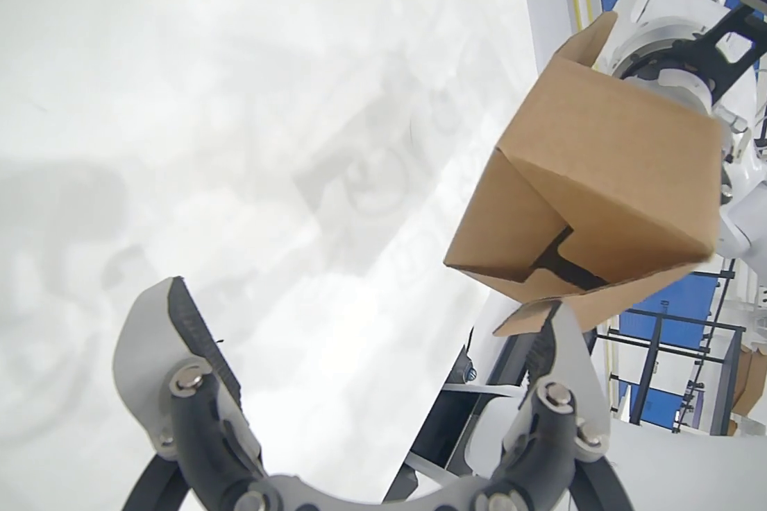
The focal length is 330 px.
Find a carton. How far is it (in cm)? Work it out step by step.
Pixel: (580, 193)
Endpoints: (507, 127), (718, 234)
Apparent span = √((718 − 507)² + (234 − 127)²) = 237 px
Actual span ≈ 7.9 cm
Depth = focal length × actual span ÷ apparent span = 330 × 7.9 ÷ 237 = 11.0 cm
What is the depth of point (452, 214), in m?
0.411
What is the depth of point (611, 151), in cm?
11.5
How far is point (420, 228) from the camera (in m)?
0.365
